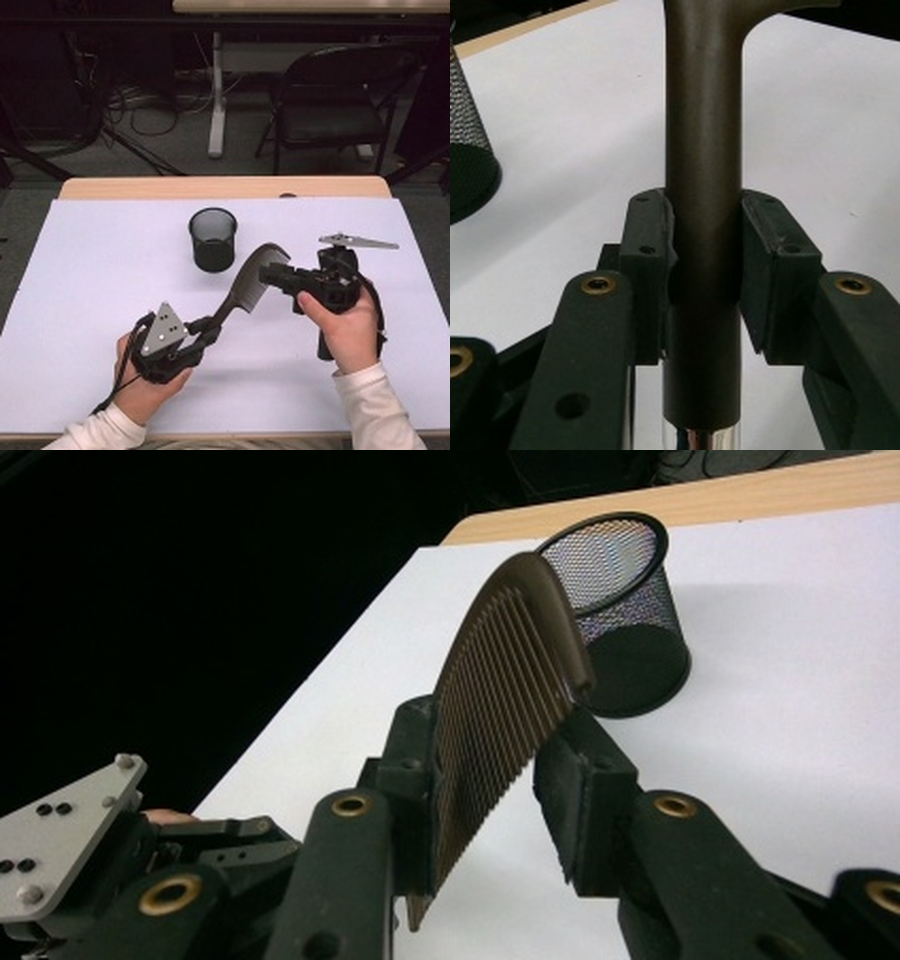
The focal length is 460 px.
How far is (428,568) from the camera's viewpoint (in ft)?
1.935

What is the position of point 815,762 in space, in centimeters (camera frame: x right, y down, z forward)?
(18.4, 3.0, 22.9)

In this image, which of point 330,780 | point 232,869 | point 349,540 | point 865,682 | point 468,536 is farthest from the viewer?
point 349,540

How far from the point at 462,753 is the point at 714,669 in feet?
0.818

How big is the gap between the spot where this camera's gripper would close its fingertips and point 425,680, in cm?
33.2

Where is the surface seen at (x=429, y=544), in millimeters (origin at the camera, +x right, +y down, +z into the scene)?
(-68, -560, 1617)

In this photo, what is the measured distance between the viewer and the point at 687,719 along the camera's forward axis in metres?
0.280

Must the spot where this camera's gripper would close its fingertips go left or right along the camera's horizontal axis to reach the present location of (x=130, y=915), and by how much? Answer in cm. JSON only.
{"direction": "left", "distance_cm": 4.6}

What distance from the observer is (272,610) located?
4.055 ft

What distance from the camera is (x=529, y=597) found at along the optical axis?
0.088m

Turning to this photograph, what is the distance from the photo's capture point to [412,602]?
1.815 feet

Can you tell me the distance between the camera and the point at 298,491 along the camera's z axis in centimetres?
122.8

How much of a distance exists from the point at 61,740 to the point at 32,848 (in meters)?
1.021

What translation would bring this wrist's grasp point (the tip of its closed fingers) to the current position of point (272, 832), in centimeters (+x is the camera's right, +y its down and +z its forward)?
(-9.3, 5.4, 10.7)

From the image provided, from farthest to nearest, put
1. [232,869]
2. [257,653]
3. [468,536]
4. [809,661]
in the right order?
[257,653]
[468,536]
[809,661]
[232,869]

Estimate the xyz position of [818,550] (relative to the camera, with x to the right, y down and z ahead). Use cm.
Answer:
(24.6, -10.2, 30.5)

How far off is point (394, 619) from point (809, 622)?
39.8 cm

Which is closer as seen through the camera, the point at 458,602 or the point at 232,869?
the point at 232,869

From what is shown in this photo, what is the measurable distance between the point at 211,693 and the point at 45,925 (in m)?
1.099

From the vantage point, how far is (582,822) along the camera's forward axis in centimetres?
7.4

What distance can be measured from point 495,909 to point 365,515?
53.63 inches

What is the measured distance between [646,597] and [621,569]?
6.0 centimetres

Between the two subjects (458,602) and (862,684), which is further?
(458,602)

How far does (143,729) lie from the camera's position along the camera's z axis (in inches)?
41.47

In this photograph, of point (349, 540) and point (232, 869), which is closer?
point (232, 869)

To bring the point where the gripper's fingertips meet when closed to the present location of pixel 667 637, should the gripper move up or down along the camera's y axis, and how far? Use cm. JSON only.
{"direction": "up", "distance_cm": 4.5}

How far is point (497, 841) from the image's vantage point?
0.294 meters
